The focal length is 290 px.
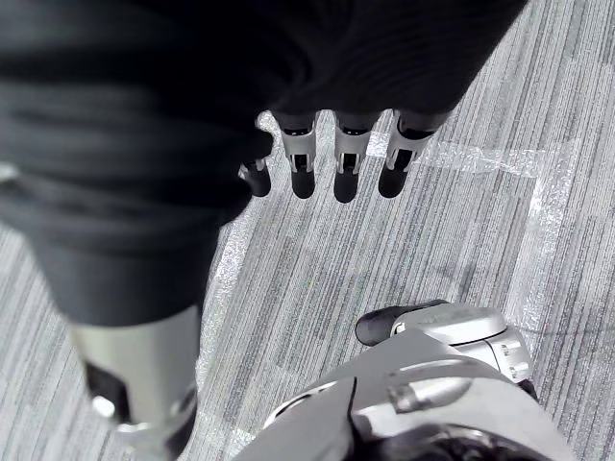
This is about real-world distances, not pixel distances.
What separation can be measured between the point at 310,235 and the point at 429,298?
10.62 inches

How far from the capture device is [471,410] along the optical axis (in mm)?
134

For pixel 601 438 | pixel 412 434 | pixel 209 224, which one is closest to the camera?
pixel 209 224

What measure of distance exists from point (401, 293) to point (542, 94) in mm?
480

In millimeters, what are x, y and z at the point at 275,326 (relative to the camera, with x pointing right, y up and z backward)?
(-53, -182, -627)

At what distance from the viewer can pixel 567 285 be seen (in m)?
0.508

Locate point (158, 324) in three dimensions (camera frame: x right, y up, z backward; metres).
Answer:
(-0.032, -0.019, -0.066)

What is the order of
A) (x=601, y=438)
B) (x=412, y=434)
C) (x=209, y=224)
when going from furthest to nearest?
(x=601, y=438) → (x=412, y=434) → (x=209, y=224)

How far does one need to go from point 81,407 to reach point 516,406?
35.54 inches

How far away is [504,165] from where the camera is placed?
562mm

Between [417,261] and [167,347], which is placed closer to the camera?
[167,347]

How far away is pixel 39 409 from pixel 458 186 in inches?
44.00

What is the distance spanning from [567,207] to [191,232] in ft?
2.264

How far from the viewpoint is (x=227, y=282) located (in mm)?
675

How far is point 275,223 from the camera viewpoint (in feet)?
2.217

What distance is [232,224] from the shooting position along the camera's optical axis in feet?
2.317

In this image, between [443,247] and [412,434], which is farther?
[443,247]

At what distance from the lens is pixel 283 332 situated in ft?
2.032

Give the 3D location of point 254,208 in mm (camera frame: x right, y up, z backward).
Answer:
(-110, 79, -697)

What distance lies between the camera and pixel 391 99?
0.297 ft

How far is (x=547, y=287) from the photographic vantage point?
1.689ft

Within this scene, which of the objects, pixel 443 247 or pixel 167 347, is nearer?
pixel 167 347

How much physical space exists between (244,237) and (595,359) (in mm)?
707
